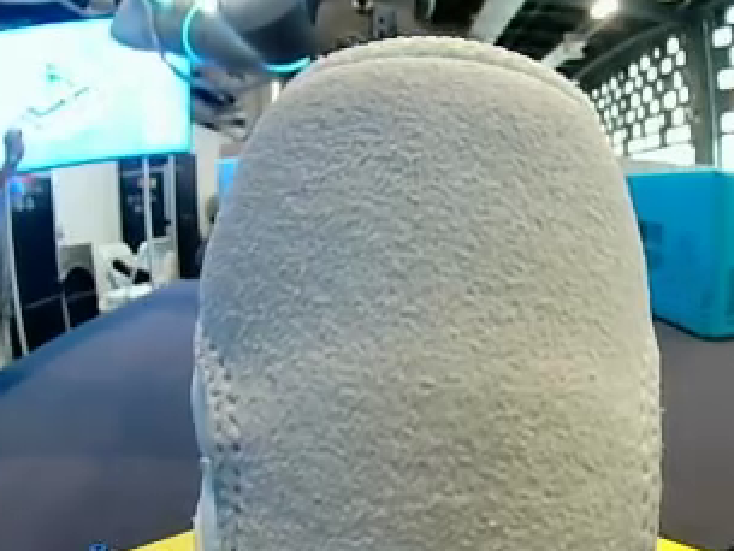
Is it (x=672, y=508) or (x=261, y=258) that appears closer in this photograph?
(x=261, y=258)

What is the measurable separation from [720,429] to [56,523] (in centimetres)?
30.9

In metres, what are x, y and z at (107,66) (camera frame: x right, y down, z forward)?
(-1.094, -0.899, 1.798)

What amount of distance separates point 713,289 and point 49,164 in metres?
2.145

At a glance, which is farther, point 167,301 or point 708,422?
point 167,301

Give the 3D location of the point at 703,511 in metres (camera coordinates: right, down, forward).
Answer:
(0.123, 0.084, 0.141)

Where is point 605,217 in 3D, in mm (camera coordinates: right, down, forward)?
(31, -8, 61)

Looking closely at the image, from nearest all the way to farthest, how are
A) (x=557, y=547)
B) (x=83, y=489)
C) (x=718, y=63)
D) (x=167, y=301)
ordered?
1. (x=557, y=547)
2. (x=83, y=489)
3. (x=167, y=301)
4. (x=718, y=63)

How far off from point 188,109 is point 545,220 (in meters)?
2.205

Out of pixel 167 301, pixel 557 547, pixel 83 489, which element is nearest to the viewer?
pixel 557 547

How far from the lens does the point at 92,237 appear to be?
332.9cm

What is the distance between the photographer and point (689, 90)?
535.5cm

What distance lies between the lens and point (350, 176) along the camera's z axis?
6.1 cm

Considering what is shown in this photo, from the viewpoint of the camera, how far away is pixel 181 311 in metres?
0.604

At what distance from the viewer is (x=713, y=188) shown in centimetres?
33.6

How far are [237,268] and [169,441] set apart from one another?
0.700 feet

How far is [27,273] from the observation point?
2.385 meters

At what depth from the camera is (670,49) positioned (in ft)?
18.273

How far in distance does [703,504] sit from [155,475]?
231 mm

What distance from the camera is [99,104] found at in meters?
1.805

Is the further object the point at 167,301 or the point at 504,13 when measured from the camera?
the point at 504,13

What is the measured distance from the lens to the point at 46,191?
8.667ft

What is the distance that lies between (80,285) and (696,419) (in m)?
3.565
